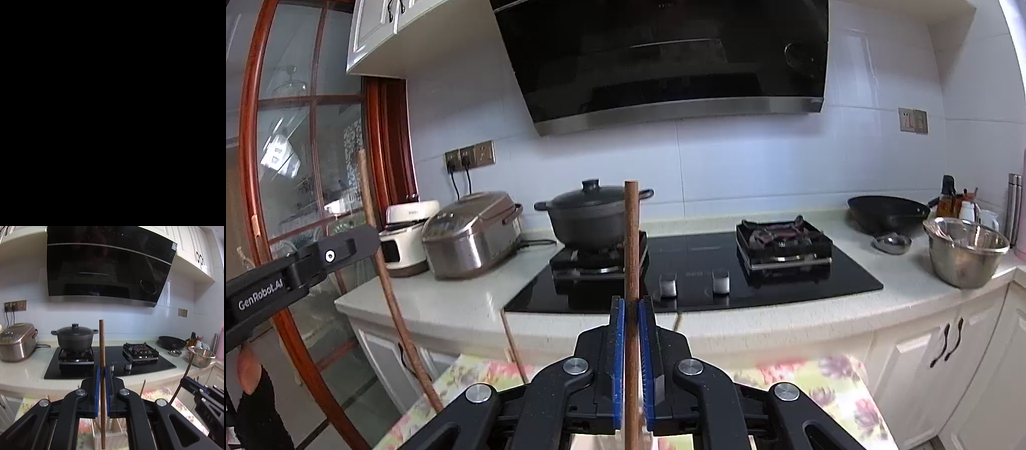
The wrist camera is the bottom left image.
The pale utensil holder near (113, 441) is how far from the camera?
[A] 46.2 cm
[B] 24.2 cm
B
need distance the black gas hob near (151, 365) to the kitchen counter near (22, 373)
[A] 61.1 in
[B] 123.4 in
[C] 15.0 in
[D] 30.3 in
D
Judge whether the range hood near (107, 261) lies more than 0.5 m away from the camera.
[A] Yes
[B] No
A
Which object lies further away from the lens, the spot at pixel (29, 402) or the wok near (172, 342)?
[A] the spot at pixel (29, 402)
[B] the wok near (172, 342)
B
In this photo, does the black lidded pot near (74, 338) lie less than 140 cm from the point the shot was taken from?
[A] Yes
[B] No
A
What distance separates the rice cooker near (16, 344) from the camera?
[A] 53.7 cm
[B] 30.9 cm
A
